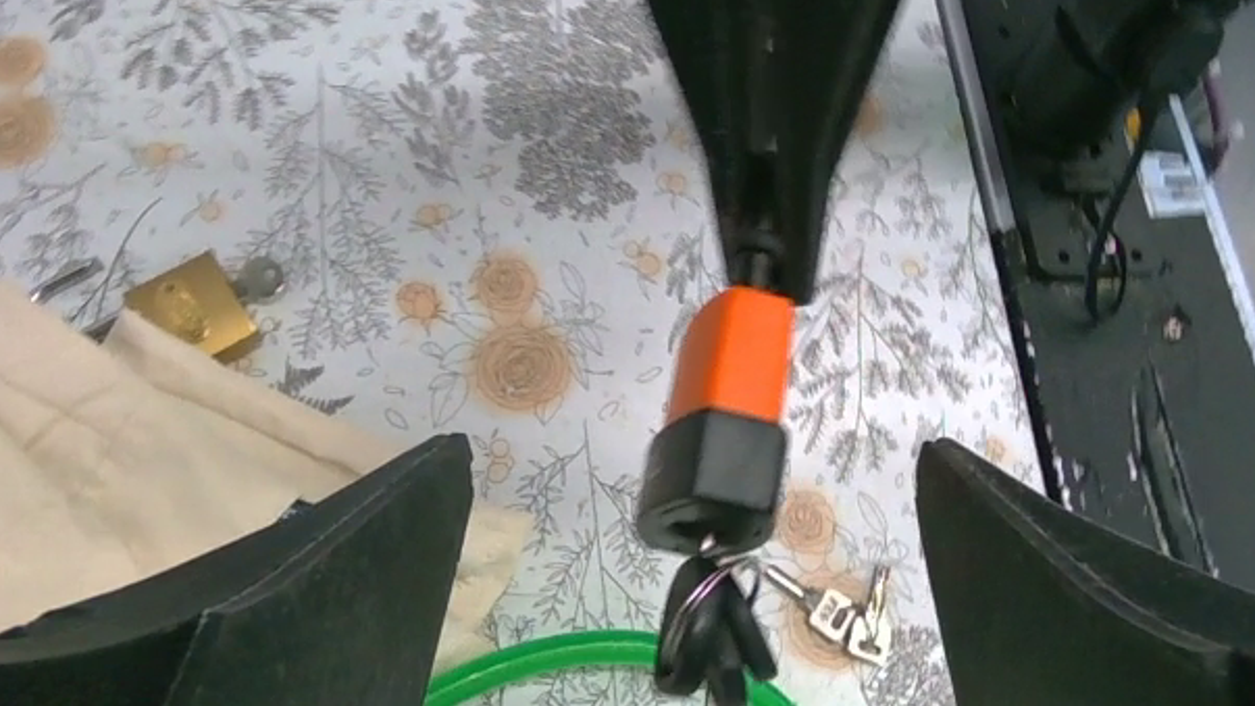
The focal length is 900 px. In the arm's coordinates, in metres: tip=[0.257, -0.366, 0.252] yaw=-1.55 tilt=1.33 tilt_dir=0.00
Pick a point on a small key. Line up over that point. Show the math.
Small key: at (829, 607)
Where the gripper would land: (694, 453)
Error right in the picture ≈ 0.078 m
Error up in the picture ≈ 0.016 m (measured parallel to the ground, though from here the point appears below the landing spot)
Picture right, in the arm's axes = (cos(yaw), sin(yaw)) = (cos(-1.55), sin(-1.55)) = (0.021, -1.000)
Picture up, in the arm's axes = (-sin(yaw), cos(yaw)) = (1.000, 0.021)
Move = error right · picture right + error up · picture up = 0.078 · (0.021, -1.000) + 0.016 · (1.000, 0.021) = (0.018, -0.078) m
Goal = tip + move = (0.257, -0.366) + (0.018, -0.078) = (0.275, -0.444) m
Length of the move = √(0.018² + (-0.078)²) = 0.080 m
Already lined up (within 0.02 m)? 0.080 ≥ 0.02, so no
